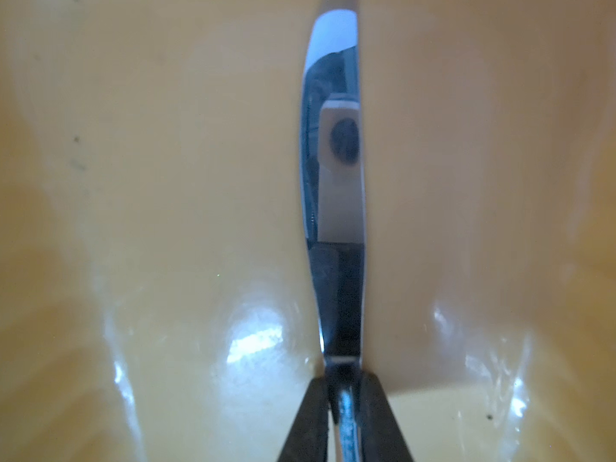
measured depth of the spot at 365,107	67 millimetres
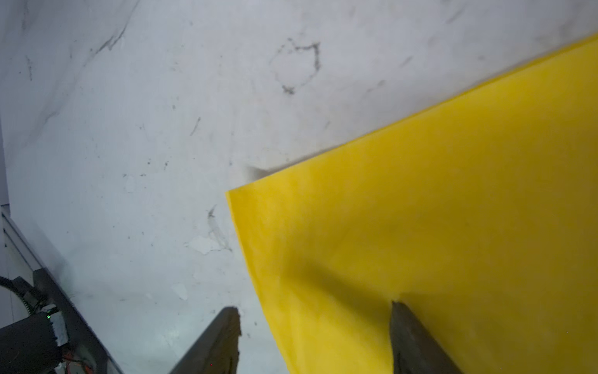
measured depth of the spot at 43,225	353 millimetres
